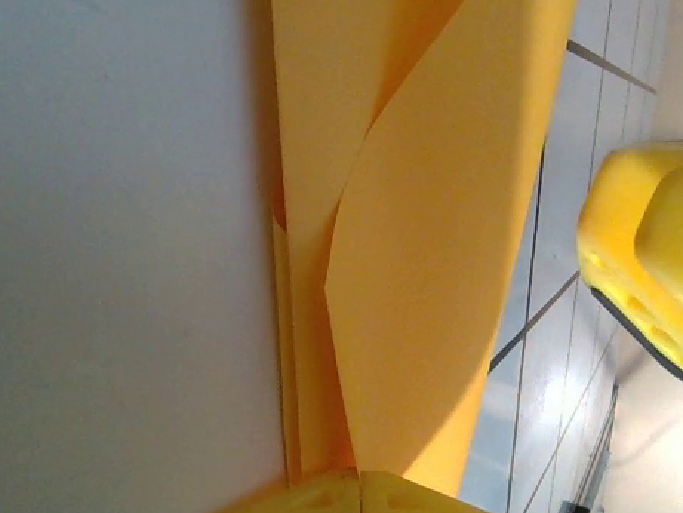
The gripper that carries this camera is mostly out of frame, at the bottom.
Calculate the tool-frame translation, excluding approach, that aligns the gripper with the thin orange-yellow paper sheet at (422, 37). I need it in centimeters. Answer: Move 1.2 cm to the right and 6.6 cm up.
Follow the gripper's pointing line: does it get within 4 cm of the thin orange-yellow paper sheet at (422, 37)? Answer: no
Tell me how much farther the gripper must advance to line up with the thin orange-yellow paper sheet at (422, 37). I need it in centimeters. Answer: 4.5 cm ahead.
